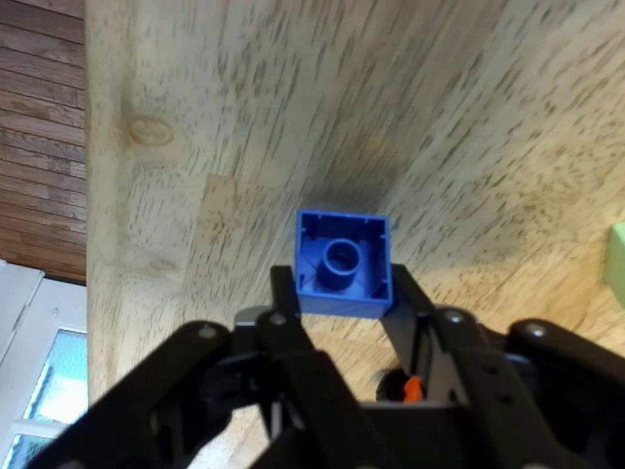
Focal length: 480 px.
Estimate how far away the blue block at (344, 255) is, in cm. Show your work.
Real size ≈ 3.4 cm
Edges: (341, 316), (347, 214)
Size in the image = sqrt((347 - 341)^2 + (316 - 214)^2) = 102 px
Depth = focal length * real size / size in the image = 480 * 3.4 / 102 = 16.0 cm
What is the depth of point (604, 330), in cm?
21.9
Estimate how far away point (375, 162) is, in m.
0.162
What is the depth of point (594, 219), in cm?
17.4
